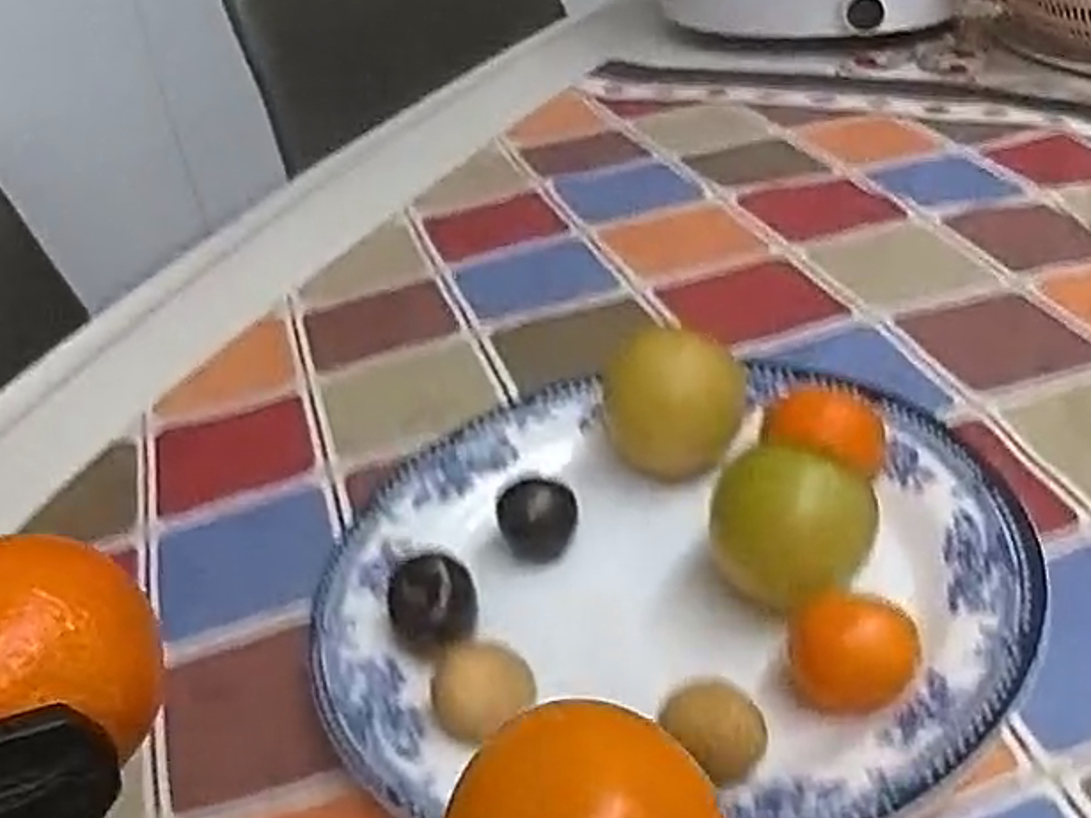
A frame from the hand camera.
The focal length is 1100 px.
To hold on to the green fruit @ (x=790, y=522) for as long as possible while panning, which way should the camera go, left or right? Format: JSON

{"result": "right"}

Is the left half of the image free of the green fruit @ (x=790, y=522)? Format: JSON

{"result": "yes"}

